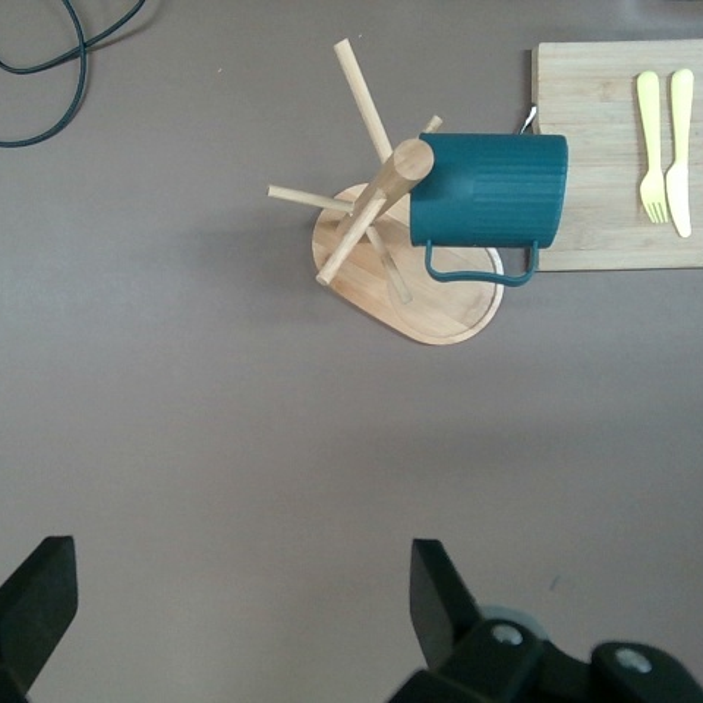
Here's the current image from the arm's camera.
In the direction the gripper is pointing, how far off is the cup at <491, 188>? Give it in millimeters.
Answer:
211 mm in the pointing direction.
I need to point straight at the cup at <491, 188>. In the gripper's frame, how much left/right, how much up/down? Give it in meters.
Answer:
Aligning the claw with the cup at <491, 188> in the gripper's frame takes 0.146 m right and 0.153 m up.
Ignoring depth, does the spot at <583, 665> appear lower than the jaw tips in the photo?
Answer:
Yes.
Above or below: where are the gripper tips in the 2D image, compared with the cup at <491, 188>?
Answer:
In the 2D image, the gripper tips are below the cup at <491, 188>.
